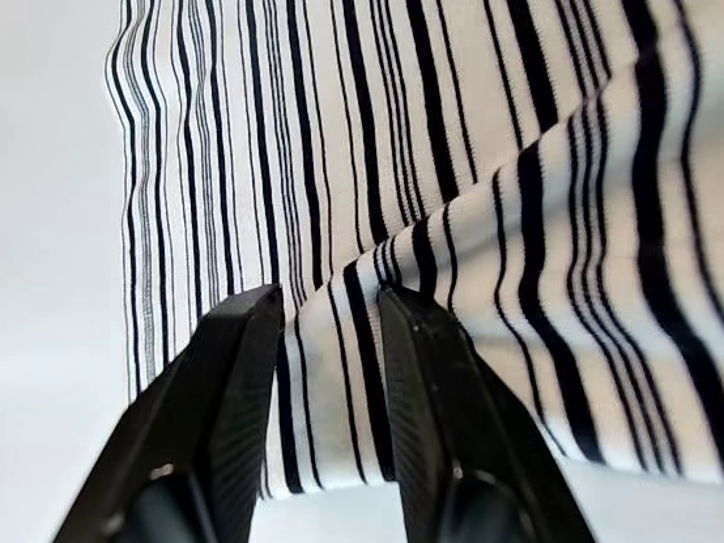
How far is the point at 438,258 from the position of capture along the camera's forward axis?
88 millimetres

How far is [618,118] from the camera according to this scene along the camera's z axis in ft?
0.236

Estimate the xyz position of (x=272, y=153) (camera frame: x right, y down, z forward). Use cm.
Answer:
(-3.1, -4.0, 13.4)

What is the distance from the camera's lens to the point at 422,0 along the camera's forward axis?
10.3cm

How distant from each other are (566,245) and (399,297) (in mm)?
33

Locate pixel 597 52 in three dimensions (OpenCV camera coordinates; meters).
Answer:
(0.046, -0.042, 0.080)

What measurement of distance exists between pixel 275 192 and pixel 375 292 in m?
0.057

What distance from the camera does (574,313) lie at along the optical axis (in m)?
0.073

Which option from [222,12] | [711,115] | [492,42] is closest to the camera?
[711,115]

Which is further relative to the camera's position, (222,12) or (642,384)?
(222,12)

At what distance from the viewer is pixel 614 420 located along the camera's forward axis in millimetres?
71

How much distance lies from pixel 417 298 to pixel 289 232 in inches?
2.35

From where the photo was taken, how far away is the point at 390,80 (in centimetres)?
10.8

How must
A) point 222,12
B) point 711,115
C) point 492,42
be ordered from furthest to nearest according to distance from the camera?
1. point 222,12
2. point 492,42
3. point 711,115

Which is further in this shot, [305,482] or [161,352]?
[161,352]

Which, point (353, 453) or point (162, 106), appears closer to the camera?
point (353, 453)

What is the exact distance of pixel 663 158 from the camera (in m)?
0.069

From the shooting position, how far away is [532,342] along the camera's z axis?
77 mm

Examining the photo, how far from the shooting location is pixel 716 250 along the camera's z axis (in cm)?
6.4

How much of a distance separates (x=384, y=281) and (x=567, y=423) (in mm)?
46

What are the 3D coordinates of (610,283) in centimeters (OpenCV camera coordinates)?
(4.2, 0.2, 7.0)

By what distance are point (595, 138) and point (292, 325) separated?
0.083 meters
